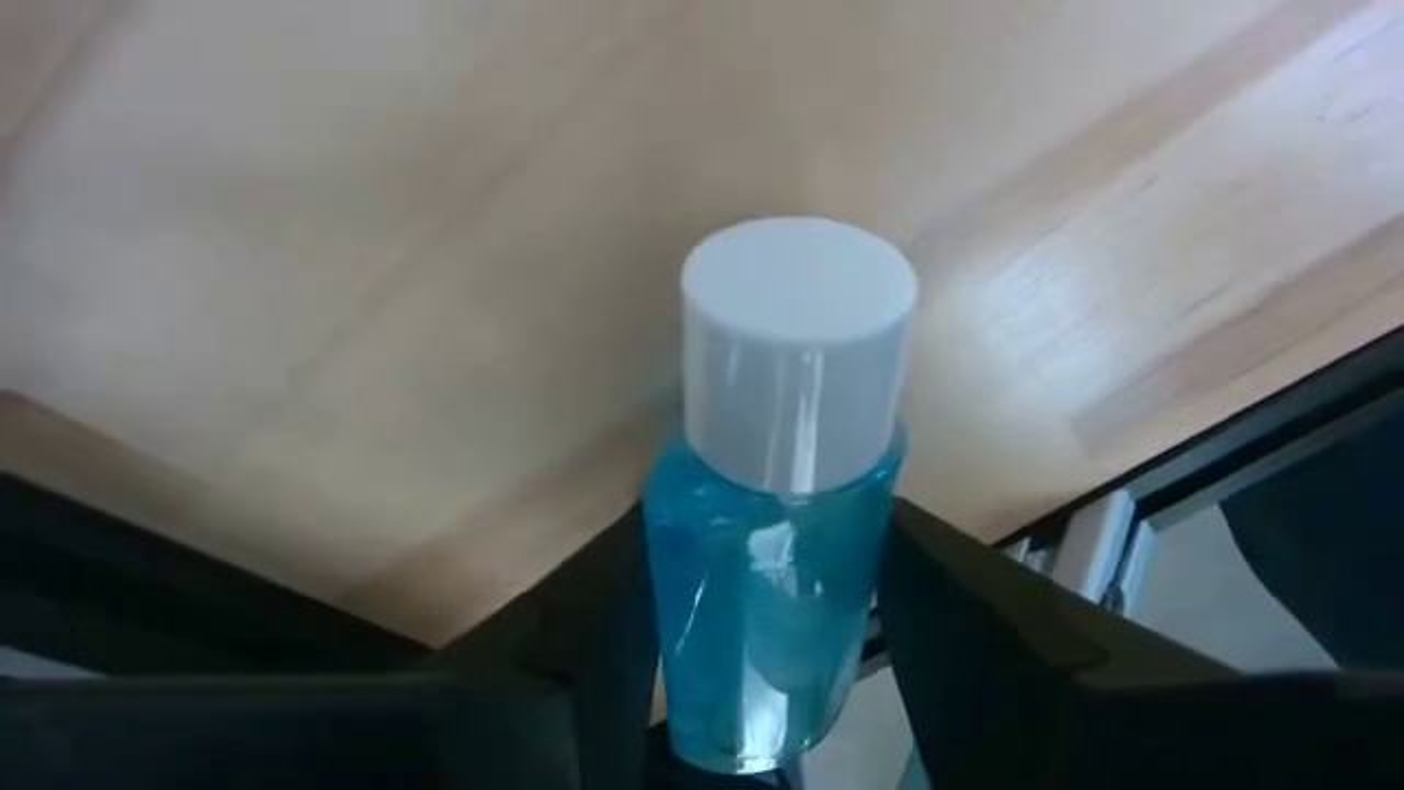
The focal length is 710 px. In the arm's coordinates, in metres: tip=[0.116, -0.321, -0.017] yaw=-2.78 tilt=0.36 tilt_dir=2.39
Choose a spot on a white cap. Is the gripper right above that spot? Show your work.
White cap: at (797, 284)
Where the gripper would land: (772, 525)
Offset right in the picture ≈ -0.003 m
Offset up in the picture ≈ 0.049 m
Picture right, in the arm's axes = (cos(yaw), sin(yaw)) = (cos(-2.78), sin(-2.78)) = (-0.935, -0.354)
Picture up, in the arm's axes = (-sin(yaw), cos(yaw)) = (0.354, -0.935)
Move = offset right · picture right + offset up · picture up = -0.003 · (-0.935, -0.354) + 0.049 · (0.354, -0.935) = (0.020, -0.045) m
Target = tip + move = (0.116, -0.321) + (0.020, -0.045) = (0.136, -0.366) m
Distance to move = √(0.020² + (-0.045)²) = 0.049 m
Lined up (within 0.02 m)? 0.049 ≥ 0.02, so no
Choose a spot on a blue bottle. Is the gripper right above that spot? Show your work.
Blue bottle: at (768, 494)
Where the gripper would land: (772, 525)
Offset right in the picture ≈ -0.006 m
Offset up in the picture ≈ 0.027 m
Picture right, in the arm's axes = (cos(yaw), sin(yaw)) = (cos(-2.78), sin(-2.78)) = (-0.935, -0.354)
Picture up, in the arm's axes = (-sin(yaw), cos(yaw)) = (0.354, -0.935)
Move = offset right · picture right + offset up · picture up = -0.006 · (-0.935, -0.354) + 0.027 · (0.354, -0.935) = (0.015, -0.023) m
Target = tip + move = (0.116, -0.321) + (0.015, -0.023) = (0.131, -0.344) m
Distance to move = √(0.015² + (-0.023)²) = 0.027 m
Lined up (within 0.02 m)? 0.027 ≥ 0.02, so no
